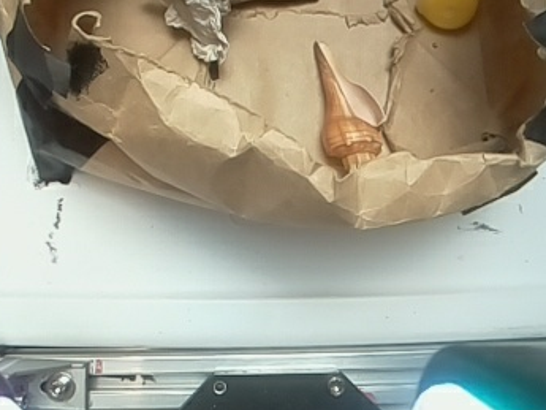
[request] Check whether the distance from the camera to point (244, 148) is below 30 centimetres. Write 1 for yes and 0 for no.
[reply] 1
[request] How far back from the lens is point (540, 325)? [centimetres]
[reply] 30.7 centimetres
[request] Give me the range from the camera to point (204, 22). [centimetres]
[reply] 26.8 centimetres
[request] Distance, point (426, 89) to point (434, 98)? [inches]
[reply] 0.3 inches
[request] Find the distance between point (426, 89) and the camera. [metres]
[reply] 0.302 metres
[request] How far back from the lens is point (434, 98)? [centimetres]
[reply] 30.1 centimetres
